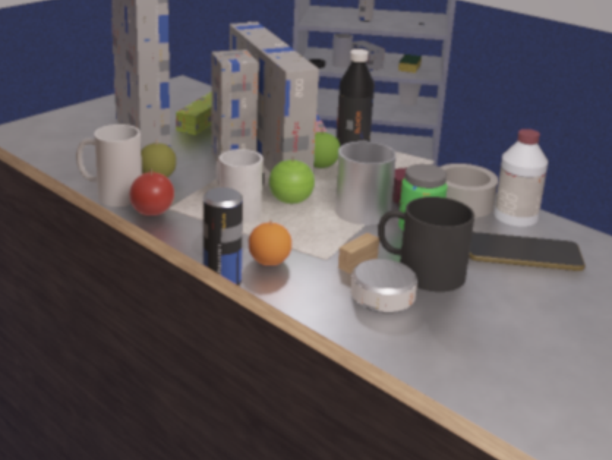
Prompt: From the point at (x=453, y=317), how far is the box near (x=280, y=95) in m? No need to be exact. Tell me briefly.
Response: 0.5 m or so.

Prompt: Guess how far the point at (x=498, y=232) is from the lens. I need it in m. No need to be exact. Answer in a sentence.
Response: The camera is 1.4 m from the point at (x=498, y=232).

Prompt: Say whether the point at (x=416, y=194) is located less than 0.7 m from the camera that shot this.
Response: No

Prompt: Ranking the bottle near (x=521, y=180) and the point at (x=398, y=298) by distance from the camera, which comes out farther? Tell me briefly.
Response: The bottle near (x=521, y=180), by depth.

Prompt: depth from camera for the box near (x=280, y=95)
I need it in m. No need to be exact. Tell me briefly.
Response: Close to 1.4 m.

